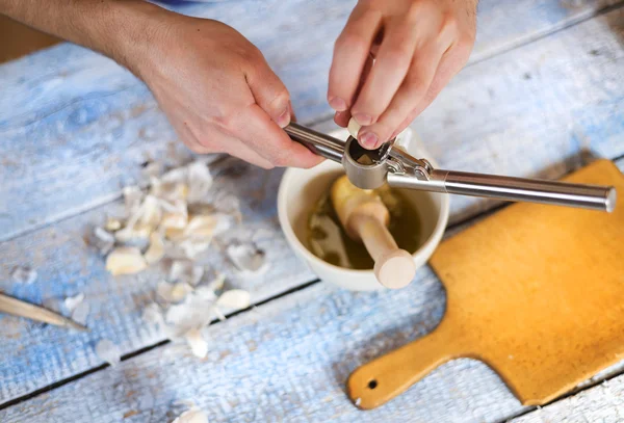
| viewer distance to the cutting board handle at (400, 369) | 72 cm. |
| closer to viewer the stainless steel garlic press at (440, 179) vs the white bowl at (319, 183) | The stainless steel garlic press. |
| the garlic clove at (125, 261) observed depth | 78 cm. |
